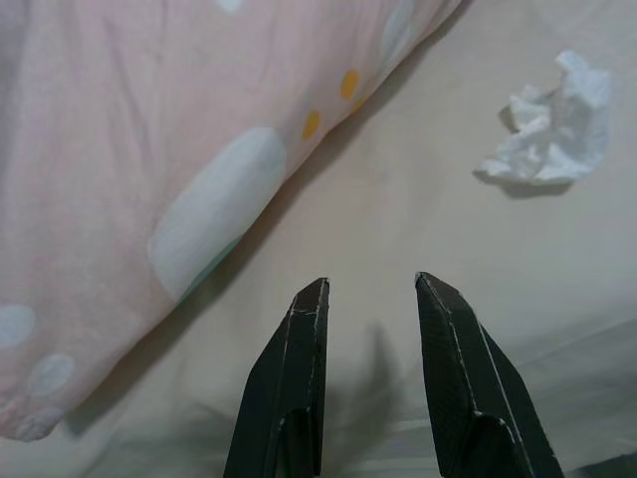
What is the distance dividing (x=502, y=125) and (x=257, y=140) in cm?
12.7

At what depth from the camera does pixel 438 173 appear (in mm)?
193

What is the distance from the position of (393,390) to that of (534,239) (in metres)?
0.084

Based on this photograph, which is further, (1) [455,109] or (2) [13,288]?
(1) [455,109]

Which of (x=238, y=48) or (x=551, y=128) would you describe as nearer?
(x=238, y=48)

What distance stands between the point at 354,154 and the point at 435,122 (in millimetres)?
45

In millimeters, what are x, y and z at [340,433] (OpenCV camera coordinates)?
(7, 78, 162)

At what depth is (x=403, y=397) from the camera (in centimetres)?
15.8

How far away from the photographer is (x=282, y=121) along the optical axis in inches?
5.82

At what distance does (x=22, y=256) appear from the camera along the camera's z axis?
0.123m

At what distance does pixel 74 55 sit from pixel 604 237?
20.7cm

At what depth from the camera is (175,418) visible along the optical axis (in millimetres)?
158

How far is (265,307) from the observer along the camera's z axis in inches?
6.76

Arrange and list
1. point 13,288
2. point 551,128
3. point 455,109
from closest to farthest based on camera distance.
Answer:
point 13,288
point 551,128
point 455,109

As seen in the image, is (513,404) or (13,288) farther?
(13,288)

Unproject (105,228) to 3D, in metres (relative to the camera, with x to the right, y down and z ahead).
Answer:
(-0.068, -0.003, 0.126)

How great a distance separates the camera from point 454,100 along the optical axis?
21.6 cm

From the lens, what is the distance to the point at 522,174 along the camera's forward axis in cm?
18.1

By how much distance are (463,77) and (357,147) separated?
0.075 m

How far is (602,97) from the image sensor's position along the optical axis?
0.164 meters

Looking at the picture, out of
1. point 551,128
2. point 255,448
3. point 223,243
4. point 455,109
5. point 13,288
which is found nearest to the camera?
point 255,448

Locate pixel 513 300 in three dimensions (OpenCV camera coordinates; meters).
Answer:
(0.074, 0.024, 0.158)

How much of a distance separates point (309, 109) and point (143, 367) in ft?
0.401
